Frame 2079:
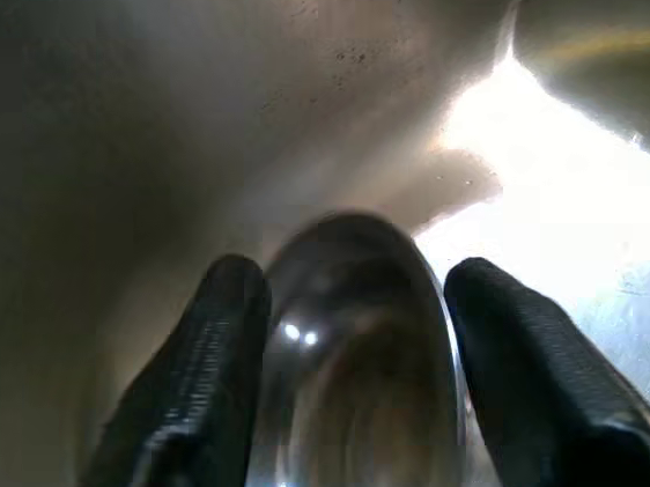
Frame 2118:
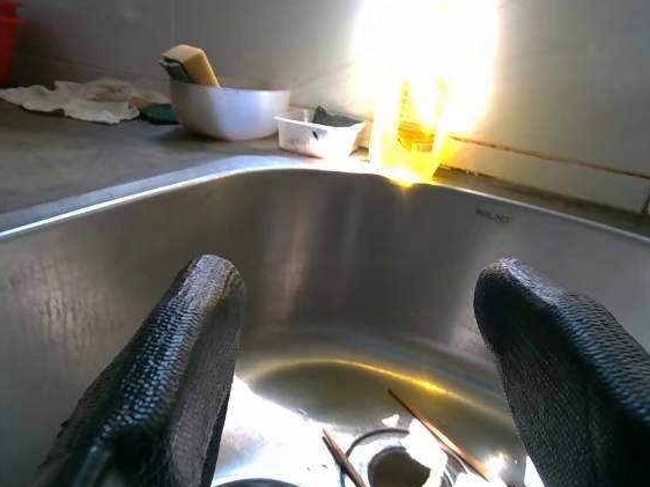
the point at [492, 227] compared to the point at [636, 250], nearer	The point at [636, 250]
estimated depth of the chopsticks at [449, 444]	16.0 in
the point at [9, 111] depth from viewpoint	19.7 in
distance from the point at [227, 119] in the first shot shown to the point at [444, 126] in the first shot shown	4.4 in
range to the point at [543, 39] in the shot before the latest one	9.3 in
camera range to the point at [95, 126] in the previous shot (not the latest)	5.9 in
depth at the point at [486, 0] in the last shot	16.6 in
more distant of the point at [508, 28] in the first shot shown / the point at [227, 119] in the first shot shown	The point at [508, 28] in the first shot shown
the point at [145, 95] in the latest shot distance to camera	23.4 in
